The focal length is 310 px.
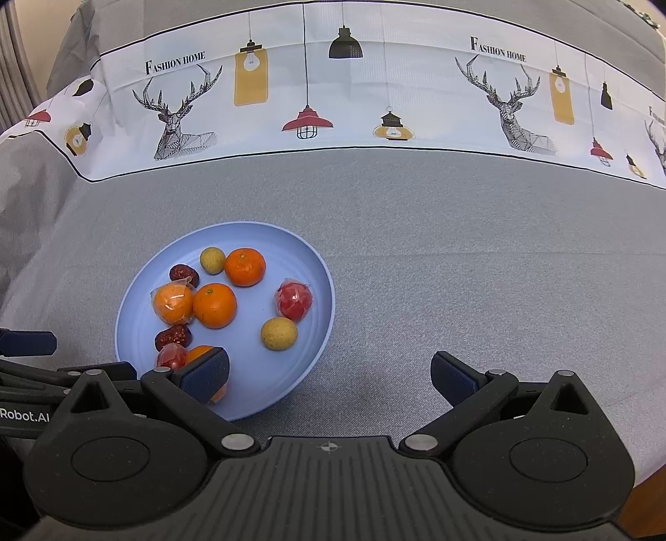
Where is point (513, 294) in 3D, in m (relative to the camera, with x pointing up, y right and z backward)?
(-0.016, 0.180, -0.268)

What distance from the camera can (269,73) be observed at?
0.458m

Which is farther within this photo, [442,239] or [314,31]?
[314,31]

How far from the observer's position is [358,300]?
0.274m

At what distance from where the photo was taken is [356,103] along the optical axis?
1.530ft

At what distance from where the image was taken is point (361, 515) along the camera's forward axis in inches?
1.42

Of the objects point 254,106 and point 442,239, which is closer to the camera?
point 442,239

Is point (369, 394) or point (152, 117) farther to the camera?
point (152, 117)

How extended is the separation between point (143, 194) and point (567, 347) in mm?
567

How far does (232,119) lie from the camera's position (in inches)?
18.72

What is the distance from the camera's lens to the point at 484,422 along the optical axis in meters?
0.063

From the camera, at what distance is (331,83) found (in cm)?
45.9

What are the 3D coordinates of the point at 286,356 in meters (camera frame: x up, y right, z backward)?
(-0.062, -0.034, -0.240)

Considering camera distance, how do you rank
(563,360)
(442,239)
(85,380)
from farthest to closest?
1. (442,239)
2. (563,360)
3. (85,380)

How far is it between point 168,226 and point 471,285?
0.354 meters

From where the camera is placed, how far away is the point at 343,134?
0.455m

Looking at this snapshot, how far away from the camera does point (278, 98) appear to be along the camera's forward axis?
0.470 metres

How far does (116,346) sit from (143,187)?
0.298m

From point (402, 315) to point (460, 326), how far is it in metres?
0.053

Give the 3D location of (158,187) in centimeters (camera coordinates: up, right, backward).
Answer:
(13.7, -25.7, -40.8)

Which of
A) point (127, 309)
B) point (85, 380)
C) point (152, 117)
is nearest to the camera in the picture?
point (85, 380)

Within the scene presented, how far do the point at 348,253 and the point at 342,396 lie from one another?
0.469 ft

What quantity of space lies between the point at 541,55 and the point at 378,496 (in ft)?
2.448
